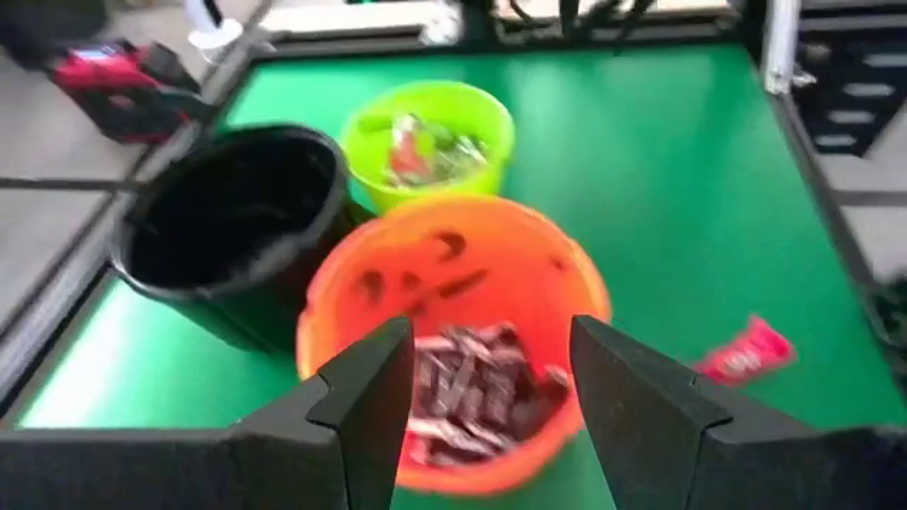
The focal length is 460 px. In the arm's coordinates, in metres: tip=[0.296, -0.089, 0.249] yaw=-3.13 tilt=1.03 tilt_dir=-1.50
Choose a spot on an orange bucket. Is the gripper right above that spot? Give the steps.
Orange bucket: at (454, 353)
Where the gripper would land: below the image
Offset right in the image ≈ -0.038 m
Offset up in the image ≈ 0.115 m
Image right, in the arm's axes = (cos(yaw), sin(yaw)) = (cos(-3.13), sin(-3.13)) = (-1.000, -0.012)
Image up, in the arm's axes = (-sin(yaw), cos(yaw)) = (0.012, -1.000)
Move = offset right × image right + offset up × image up = -0.038 × (-1.000, -0.012) + 0.115 × (0.012, -1.000) = (0.039, -0.115) m
New position = tip + move = (0.296, -0.089) + (0.039, -0.115) = (0.335, -0.204) m
Distance to move = √(0.039² + (-0.115)²) = 0.121 m
Lined up (within 0.02 m)? 0.121 ≥ 0.02, so no
